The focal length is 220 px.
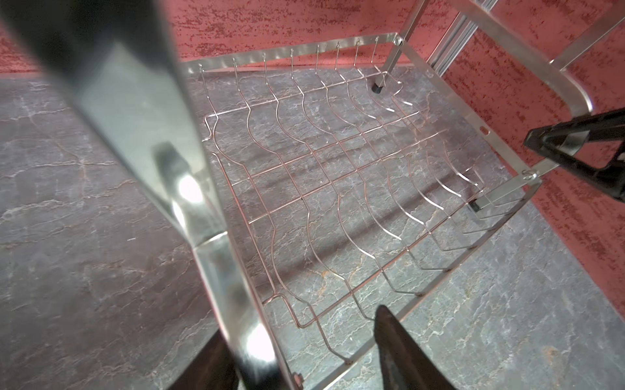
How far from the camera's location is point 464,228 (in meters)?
0.288

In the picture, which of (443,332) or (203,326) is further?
(443,332)

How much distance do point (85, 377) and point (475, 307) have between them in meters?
0.352

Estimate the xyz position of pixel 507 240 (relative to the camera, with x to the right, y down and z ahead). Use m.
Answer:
(0.265, 0.058, 0.295)

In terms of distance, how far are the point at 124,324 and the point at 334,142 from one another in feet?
0.908

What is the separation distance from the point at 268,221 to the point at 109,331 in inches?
5.81

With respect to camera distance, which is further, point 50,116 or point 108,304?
point 50,116

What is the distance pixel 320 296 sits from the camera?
0.213 m

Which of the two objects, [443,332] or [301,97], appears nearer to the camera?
[443,332]

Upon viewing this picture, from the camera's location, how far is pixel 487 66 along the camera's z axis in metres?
0.422

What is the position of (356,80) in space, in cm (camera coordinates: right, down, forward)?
(8.0, -18.3, 38.0)

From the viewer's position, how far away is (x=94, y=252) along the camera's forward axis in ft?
0.622

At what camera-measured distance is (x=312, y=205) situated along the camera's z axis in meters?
0.255

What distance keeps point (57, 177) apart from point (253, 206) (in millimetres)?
184

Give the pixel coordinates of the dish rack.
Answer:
[233,290]

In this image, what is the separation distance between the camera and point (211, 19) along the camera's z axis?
28.8cm

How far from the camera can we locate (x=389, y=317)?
85 millimetres

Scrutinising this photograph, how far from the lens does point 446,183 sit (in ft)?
1.041
